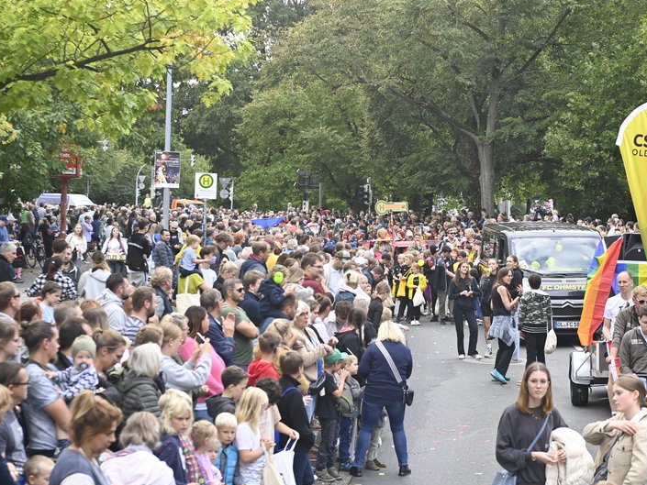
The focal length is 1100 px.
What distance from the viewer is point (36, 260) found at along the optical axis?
34.2 meters

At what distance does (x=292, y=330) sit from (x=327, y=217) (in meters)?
39.1

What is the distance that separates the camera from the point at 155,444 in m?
6.73

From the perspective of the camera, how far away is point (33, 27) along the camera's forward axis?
38.0 feet

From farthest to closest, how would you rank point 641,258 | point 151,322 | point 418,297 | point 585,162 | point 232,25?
point 585,162 > point 418,297 > point 641,258 > point 232,25 > point 151,322

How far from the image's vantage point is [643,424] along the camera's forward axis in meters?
7.04

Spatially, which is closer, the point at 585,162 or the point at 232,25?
the point at 232,25

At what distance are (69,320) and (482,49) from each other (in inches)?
1432

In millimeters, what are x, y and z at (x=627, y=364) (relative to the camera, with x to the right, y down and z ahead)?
(3044, 1224, 10966)

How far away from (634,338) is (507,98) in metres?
34.4

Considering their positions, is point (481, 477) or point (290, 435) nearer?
point (290, 435)

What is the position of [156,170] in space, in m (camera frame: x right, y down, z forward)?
(-4.34, -1.86, 28.69)

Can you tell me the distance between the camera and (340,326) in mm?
13731

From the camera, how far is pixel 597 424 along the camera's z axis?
7.29 m

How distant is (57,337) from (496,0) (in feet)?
117

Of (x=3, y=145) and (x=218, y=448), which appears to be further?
(x=3, y=145)

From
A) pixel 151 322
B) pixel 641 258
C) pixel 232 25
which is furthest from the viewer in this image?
pixel 641 258

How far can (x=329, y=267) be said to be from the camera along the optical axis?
1930 cm

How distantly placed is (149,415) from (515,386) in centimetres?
1014

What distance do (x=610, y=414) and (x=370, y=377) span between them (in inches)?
163

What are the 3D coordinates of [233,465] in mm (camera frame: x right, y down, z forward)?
(-669, 1660, 8213)

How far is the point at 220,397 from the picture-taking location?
8636mm

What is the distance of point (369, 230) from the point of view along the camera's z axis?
43.0 m
